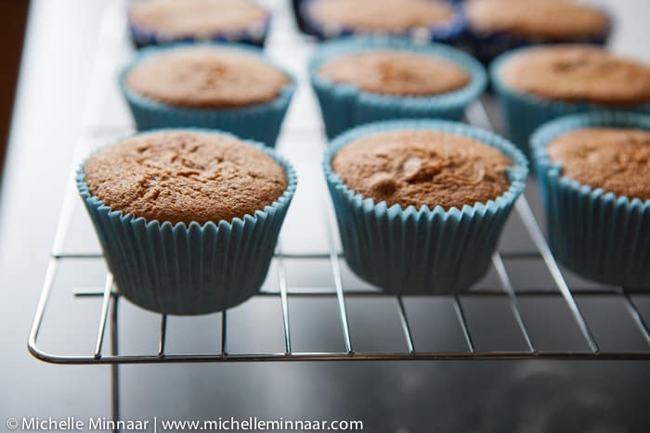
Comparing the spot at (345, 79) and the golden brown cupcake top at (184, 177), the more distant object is the spot at (345, 79).
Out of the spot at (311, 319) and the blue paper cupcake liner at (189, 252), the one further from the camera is the spot at (311, 319).
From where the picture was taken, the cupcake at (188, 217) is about 33.6 cm away.
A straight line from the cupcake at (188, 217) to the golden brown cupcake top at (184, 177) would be 2.0 cm long.
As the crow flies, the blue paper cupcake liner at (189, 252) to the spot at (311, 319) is 12.6 cm.
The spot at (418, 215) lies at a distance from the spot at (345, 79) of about 11.7 cm.
